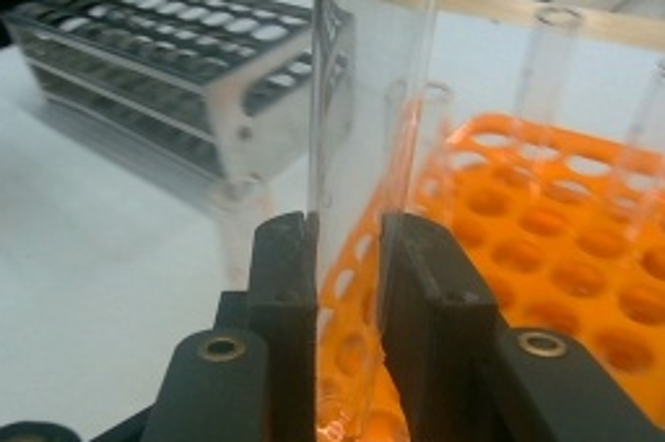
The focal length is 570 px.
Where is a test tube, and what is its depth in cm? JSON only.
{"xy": [557, 27], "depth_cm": 19.1}
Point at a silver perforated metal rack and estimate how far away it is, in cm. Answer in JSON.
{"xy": [175, 55], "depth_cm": 31.5}
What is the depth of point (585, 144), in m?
0.248
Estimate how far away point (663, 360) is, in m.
0.167
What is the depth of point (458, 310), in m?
0.076
